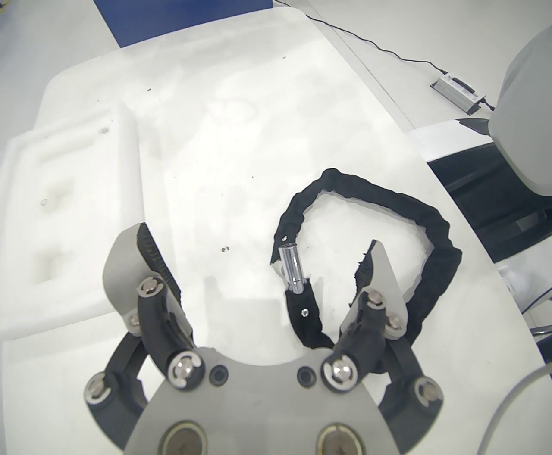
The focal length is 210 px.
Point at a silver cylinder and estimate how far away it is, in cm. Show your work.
Location: (291, 269)
Edges: (286, 244), (297, 294)
Span in pixels = √((297 − 286)² + (294 − 244)²) = 51 px
Physical span ≈ 4.8 cm
Depth = focal length × physical span / span in pixels = 210 × 4.8 / 51 = 19.8 cm
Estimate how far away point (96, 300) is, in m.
0.188
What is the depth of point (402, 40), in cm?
133.8
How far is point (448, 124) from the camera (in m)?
0.629
